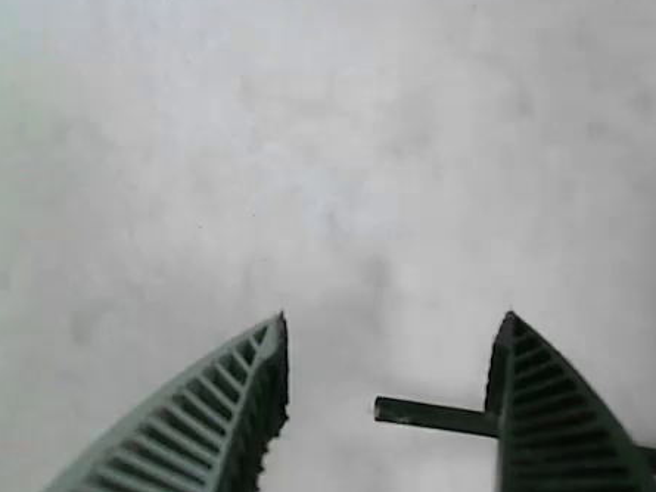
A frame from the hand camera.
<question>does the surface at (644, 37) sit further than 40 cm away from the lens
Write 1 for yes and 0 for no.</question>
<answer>0</answer>
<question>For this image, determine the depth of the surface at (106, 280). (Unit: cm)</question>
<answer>18.3</answer>
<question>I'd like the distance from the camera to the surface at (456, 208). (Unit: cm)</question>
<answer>16.6</answer>
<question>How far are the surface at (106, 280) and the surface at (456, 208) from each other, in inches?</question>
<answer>3.8</answer>
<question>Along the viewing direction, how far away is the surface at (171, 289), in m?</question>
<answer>0.179</answer>
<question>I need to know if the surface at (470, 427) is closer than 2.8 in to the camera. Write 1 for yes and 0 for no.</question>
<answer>0</answer>
